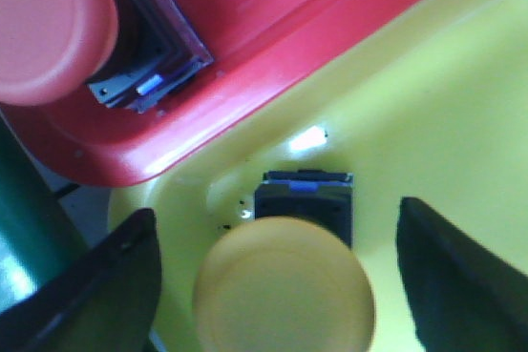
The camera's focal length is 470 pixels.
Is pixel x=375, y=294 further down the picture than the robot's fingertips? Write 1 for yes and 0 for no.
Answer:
1.
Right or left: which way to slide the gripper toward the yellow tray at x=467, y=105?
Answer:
right
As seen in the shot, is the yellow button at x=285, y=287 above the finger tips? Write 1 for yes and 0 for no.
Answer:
0.
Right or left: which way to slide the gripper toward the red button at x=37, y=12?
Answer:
left
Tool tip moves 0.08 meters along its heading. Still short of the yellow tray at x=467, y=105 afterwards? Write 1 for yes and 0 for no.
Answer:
0
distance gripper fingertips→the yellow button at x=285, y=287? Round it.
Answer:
It's 0.02 meters.
